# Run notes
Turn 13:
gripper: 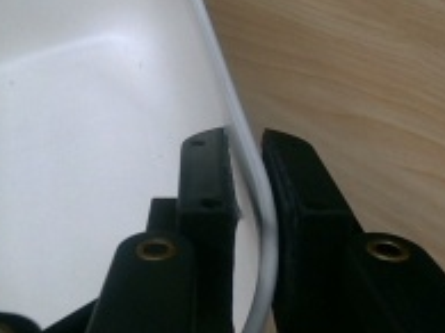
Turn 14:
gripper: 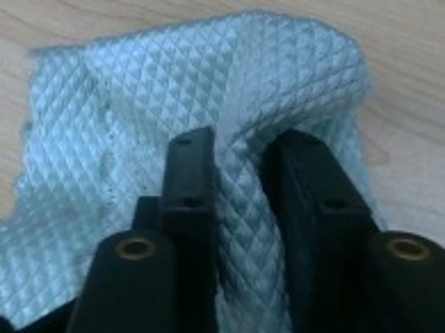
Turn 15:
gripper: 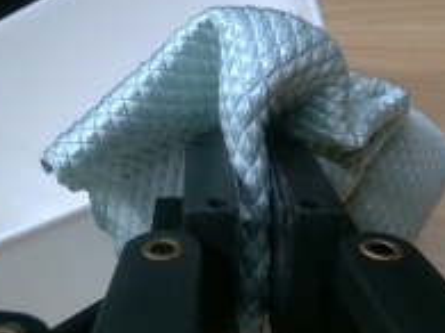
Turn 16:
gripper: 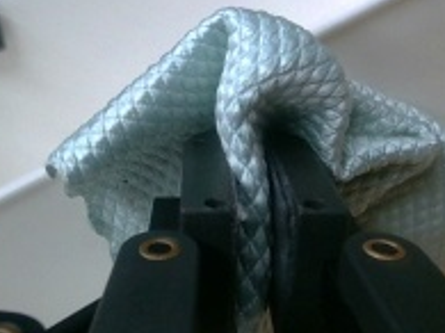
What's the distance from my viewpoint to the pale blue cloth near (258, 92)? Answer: It's about 9 centimetres away.
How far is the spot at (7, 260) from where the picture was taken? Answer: I'd estimate 12 centimetres.
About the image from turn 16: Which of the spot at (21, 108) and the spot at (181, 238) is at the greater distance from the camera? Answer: I think the spot at (21, 108).
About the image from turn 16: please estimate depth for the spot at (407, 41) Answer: That's 10 centimetres.
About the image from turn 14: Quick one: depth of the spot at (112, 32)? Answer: About 13 centimetres.
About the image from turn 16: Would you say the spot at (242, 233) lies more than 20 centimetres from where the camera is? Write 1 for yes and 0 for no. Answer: 0
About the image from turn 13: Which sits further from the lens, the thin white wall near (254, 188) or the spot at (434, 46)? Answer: My answer is the spot at (434, 46).
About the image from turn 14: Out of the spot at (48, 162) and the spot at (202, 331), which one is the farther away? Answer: The farther one is the spot at (48, 162).
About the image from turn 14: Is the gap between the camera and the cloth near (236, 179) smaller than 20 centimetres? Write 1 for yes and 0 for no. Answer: 1
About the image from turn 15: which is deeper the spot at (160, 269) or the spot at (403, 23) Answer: The spot at (403, 23) is the farther one.
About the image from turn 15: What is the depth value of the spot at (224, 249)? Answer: I'd say 8 centimetres.
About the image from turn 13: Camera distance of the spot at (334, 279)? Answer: About 8 centimetres.
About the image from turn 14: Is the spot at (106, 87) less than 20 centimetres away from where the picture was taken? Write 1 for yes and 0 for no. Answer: 1
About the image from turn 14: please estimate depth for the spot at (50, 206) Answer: Its depth is about 9 centimetres.
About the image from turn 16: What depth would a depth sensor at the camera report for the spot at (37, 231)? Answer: Its depth is about 11 centimetres.
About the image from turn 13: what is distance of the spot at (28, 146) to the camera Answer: It's 26 centimetres away.
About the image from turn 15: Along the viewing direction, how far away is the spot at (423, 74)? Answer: Around 32 centimetres.
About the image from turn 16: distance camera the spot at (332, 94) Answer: Its depth is about 9 centimetres.
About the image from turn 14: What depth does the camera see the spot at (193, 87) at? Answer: 10 centimetres from the camera.
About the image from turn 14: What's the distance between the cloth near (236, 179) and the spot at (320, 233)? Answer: Close to 2 centimetres.
